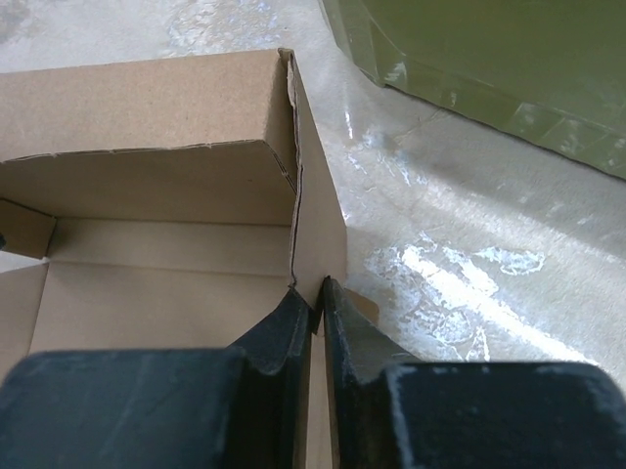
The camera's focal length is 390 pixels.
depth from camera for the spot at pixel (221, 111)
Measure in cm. ~11.5 centimetres
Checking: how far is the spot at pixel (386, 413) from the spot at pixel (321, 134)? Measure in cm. ~21.3 centimetres
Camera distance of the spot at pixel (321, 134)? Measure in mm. ~229 millimetres
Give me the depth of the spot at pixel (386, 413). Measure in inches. ~1.2 inches
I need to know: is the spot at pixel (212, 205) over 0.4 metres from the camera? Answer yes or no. No
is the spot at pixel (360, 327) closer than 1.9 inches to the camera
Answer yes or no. No
